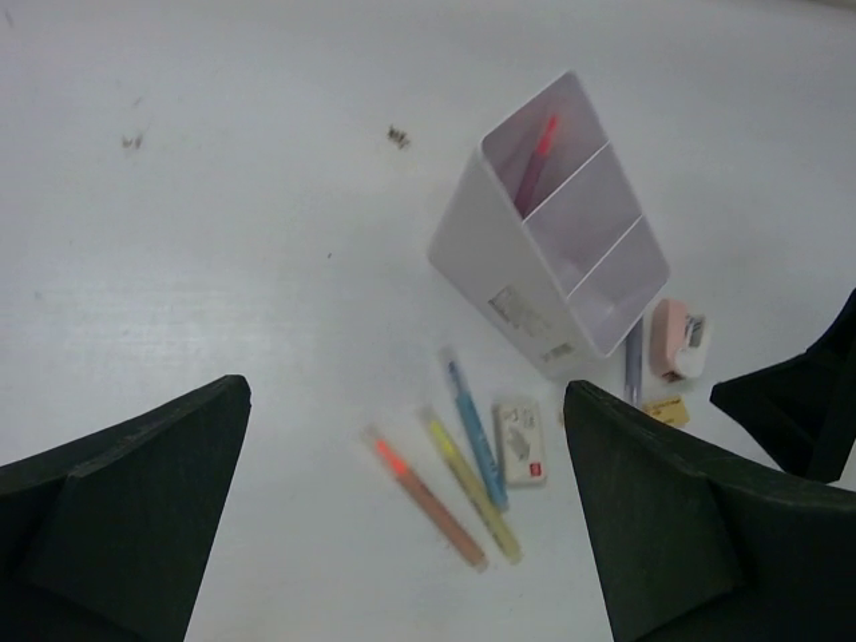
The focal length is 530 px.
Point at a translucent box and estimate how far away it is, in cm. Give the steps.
Position in the image: (484, 258)
Edges: (481, 312), (622, 171)
Span in the image = sqrt((622 - 481)^2 + (312 - 171)^2) = 199 px
Physical span ≈ 13.6 cm
Distance from the camera = focal length * physical span / span in the image = 530 * 13.6 / 199 = 36.2 cm
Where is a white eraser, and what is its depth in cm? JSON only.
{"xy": [520, 443], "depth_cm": 35.8}
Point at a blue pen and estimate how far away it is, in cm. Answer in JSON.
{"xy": [475, 431], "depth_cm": 36.0}
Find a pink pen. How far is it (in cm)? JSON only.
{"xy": [535, 159], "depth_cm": 35.9}
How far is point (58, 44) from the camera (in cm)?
38.6
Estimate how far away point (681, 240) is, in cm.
47.0
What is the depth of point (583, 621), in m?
0.346
